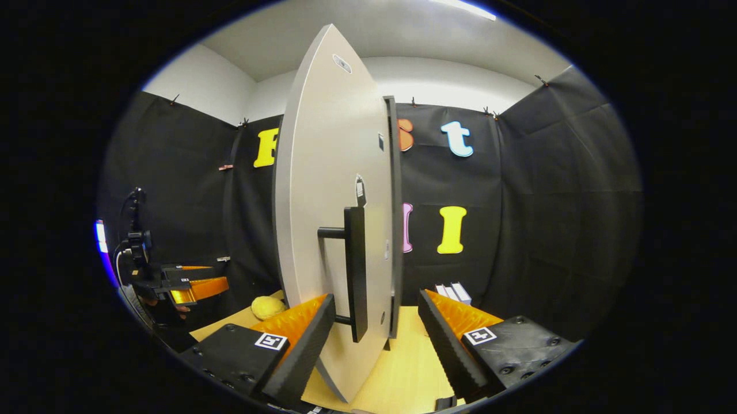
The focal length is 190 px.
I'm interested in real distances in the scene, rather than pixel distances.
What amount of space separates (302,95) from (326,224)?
0.145m

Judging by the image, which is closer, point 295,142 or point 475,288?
point 295,142

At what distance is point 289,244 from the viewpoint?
0.420 ft

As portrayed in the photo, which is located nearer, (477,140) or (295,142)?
(295,142)

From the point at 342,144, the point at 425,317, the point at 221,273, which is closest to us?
the point at 425,317

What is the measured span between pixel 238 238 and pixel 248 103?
1257 mm

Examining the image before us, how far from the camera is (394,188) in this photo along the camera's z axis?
0.440 metres

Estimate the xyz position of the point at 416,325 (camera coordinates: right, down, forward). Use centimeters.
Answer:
(20.3, 56.5, 64.1)

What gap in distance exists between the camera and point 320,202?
16.7 centimetres

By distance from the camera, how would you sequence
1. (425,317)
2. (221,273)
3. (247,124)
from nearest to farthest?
(425,317)
(221,273)
(247,124)

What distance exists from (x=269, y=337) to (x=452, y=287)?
27.10 inches

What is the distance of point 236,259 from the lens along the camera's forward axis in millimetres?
958

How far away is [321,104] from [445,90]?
1.325 m

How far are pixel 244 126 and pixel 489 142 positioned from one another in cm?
169.8

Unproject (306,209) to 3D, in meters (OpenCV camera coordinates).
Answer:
(-0.053, -0.002, 0.147)

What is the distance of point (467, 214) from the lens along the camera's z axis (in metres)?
0.927

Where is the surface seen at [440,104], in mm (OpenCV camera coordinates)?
(467, -807, 971)

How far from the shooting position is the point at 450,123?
3.063ft

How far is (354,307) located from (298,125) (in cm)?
19.3

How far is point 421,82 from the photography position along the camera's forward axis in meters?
1.002

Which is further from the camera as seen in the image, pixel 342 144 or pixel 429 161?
pixel 429 161

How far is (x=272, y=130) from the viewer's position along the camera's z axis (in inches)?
38.09

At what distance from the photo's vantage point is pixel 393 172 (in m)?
0.438
